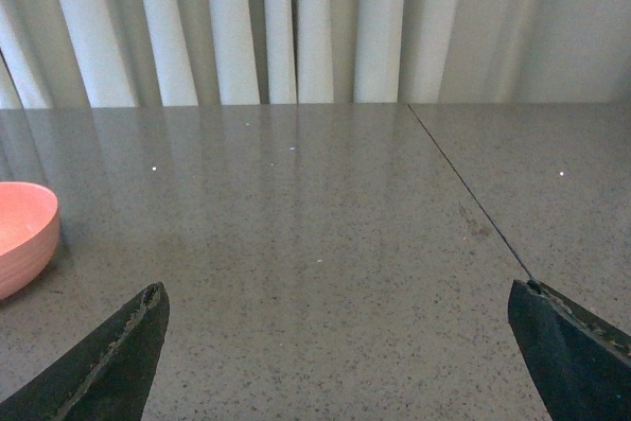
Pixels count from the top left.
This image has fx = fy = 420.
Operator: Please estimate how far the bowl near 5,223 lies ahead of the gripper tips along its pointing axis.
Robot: The bowl near 5,223: 240 mm.
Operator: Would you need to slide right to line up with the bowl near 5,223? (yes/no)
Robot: no
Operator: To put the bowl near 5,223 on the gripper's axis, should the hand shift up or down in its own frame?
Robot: Go down.
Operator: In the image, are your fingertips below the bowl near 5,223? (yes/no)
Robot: Yes.
